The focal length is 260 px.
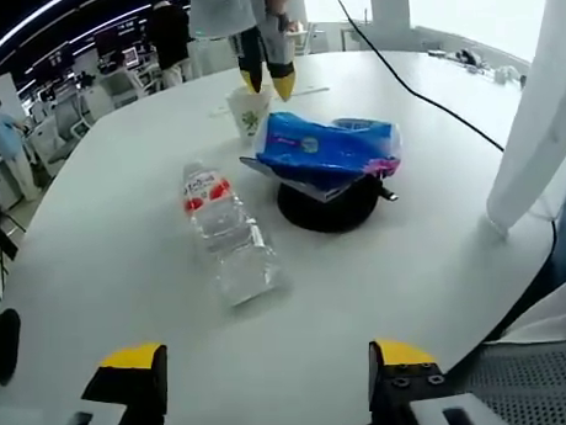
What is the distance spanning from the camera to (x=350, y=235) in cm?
23.5

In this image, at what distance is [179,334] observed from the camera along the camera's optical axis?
178 mm

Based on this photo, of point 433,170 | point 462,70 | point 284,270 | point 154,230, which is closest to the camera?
point 284,270

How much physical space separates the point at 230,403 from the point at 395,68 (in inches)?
39.69

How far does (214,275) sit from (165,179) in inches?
8.11

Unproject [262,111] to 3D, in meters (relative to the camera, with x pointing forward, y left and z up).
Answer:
(0.359, 0.028, 0.148)

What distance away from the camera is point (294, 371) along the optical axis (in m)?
0.151

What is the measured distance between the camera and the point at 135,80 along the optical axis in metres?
2.167

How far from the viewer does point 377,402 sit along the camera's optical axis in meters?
0.075

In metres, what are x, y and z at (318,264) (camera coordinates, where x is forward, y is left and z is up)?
(0.216, -0.030, -0.043)

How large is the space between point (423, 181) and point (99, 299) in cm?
38.8

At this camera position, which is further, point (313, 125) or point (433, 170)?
point (433, 170)

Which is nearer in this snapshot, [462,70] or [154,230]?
[154,230]

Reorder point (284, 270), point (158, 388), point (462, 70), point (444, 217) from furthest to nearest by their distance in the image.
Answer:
point (462, 70) > point (444, 217) > point (284, 270) > point (158, 388)

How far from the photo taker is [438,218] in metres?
0.237

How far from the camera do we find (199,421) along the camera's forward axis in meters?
0.125

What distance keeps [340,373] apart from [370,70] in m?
0.862

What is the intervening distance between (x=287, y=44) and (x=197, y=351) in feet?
1.068

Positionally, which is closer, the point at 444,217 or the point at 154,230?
the point at 444,217

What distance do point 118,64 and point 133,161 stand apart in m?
2.523

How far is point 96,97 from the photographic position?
245.6 centimetres

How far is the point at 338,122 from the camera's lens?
38.2cm

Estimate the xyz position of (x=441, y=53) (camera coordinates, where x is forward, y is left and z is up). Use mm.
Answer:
(1190, -1007, 1020)
